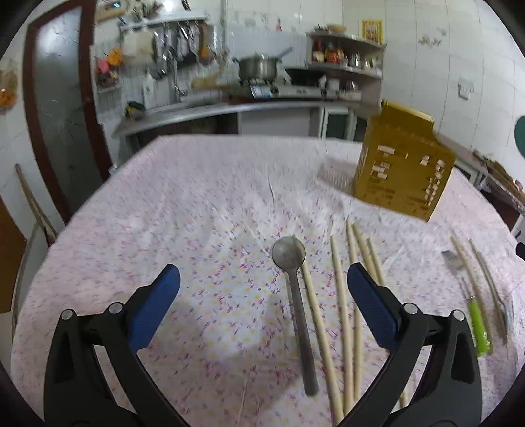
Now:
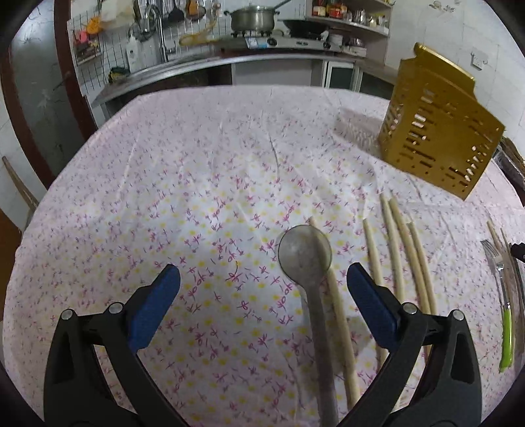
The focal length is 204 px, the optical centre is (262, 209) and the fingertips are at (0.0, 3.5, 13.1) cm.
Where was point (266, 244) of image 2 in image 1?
[264, 249]
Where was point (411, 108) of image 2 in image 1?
[372, 156]
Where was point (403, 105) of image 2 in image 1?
[367, 155]
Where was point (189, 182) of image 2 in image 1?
[213, 210]
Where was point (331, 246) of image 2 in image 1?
[306, 250]
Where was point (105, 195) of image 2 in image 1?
[145, 213]
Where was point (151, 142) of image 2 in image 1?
[180, 179]
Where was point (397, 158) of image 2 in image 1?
[364, 194]
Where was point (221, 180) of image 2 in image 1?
[235, 210]
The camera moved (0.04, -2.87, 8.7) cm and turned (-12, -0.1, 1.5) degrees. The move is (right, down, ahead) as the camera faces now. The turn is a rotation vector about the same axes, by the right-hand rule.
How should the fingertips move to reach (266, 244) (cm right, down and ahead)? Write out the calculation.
Match in image 1: (264, 249)
Lens distortion: small
With the camera's turn undone = (264, 249) rotated by (12, 0.1, -1.5) degrees = (265, 206)
Disparity in y = 206 - 244 = -38 px
Pixels from centre = 206 - 209 = -3 px
Depth = (focal length × move down - pixels from centre × move ahead) / disparity = (204 × (-2.87) - (-3) × 8.7) / (-38) = (-585.48 - (-26.1)) / (-38) = -559.38 / (-38) = 14.7 cm
Right of the camera = (x - centre x) × depth / focal length = (266 - 262) × 14.7 / 204 = 0.3 cm
Down from the camera = (y - centre y) × depth / focal length = (244 - 209) × 14.7 / 204 = 2.5 cm
Offset = (right, down, depth) - fingertips = (0.3, 2.5, 14.7) - (0.0, 3.5, 13.1) = (0.3, -1.0, 1.6) cm
Is that point where the fingertips would close? no
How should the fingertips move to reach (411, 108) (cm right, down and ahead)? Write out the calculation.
Match in image 1: (372, 156)
Lens distortion: too large to triangulate
Depth by eye ≈ 15.0 cm
Right of the camera ≈ 15.7 cm
Down from the camera ≈ -10.6 cm
Offset = (right, down, depth) - fingertips = (15.7, -10.6, 15.0) - (0.0, 3.5, 13.1) = (15.7, -14.1, 1.9) cm
Is that point where the fingertips would close? no
